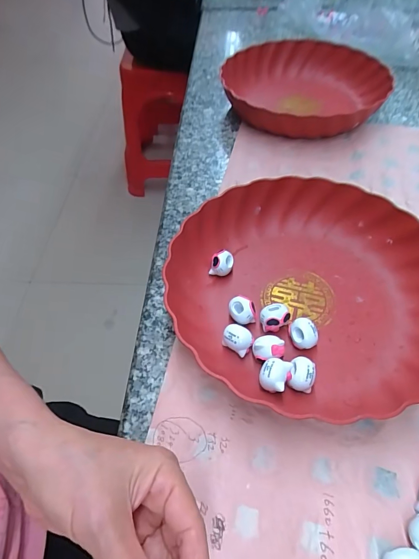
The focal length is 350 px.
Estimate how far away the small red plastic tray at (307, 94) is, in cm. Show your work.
Edge pixels: (223, 88), (393, 88)
Real size ≈ 25.9 cm
Size in pixels = 393 - 223 = 170 px
Distance = focal length × real size / size in pixels = 350 × 25.9 / 170 = 53.3 cm
